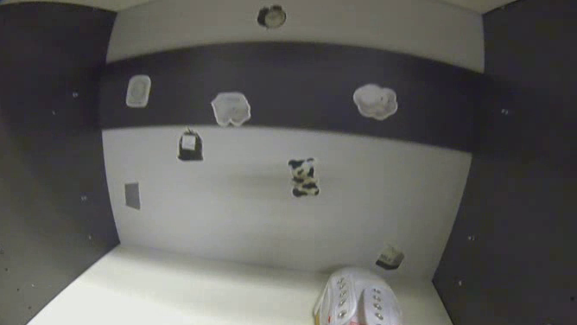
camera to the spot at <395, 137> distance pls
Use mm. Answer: Roughly 308 millimetres.
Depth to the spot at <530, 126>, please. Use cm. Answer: It's roughly 17.3 centimetres from the lens.
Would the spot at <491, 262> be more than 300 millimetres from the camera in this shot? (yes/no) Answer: no
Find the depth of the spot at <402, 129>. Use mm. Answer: Roughly 305 millimetres.
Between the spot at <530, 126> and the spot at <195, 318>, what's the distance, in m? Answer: Looks like 0.395 metres.
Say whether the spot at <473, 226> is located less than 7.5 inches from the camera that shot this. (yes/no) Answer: no
